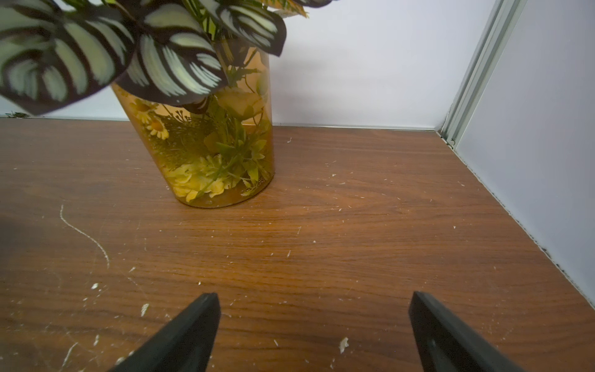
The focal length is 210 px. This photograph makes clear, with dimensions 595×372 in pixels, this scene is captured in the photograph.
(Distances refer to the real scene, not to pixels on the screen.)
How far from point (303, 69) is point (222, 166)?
26.8 cm

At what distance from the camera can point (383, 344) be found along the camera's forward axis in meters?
0.158

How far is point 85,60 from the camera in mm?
87

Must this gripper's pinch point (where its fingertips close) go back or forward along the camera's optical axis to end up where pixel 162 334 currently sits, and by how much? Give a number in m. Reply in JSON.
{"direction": "back", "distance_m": 0.030}

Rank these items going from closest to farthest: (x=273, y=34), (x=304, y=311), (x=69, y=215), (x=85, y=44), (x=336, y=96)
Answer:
(x=85, y=44), (x=273, y=34), (x=304, y=311), (x=69, y=215), (x=336, y=96)

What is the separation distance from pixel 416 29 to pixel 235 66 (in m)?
0.349

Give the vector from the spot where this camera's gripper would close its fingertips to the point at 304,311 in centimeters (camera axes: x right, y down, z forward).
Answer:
(-0.3, 4.8, 8.1)

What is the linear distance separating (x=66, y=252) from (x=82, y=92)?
232mm

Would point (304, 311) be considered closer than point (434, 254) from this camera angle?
Yes

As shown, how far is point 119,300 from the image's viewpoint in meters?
0.183

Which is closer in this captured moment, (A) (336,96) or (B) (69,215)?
(B) (69,215)

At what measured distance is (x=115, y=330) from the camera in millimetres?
166

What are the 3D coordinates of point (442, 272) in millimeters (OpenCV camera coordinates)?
(132, 77, 203)

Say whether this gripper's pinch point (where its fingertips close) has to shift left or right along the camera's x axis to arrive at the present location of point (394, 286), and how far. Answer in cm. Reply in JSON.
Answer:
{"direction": "right", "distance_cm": 7.9}

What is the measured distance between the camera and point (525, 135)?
0.315 m

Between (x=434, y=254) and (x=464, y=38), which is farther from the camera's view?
(x=464, y=38)

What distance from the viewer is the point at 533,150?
0.995ft

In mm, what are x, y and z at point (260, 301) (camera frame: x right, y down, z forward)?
(-42, 94, 182)

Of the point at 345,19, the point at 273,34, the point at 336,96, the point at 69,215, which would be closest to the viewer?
the point at 273,34

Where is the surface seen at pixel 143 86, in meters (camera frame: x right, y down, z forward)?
(-0.095, -0.054, 0.120)

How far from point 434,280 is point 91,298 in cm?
31.2

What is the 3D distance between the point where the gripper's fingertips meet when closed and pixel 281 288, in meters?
0.106

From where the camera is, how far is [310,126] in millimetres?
468

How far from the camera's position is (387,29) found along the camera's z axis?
36.8 centimetres

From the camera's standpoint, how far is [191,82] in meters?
0.120

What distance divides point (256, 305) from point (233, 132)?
0.162 m

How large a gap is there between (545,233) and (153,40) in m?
0.461
